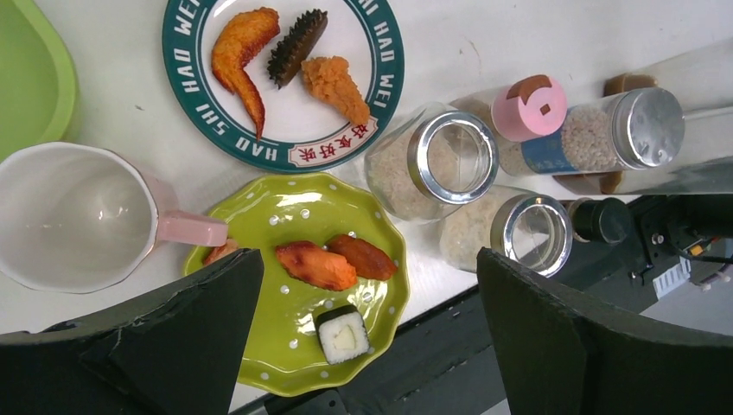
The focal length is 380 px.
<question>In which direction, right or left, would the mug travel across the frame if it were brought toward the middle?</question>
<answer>Right.</answer>
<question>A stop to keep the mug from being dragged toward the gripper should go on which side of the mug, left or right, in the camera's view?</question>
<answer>Right.</answer>
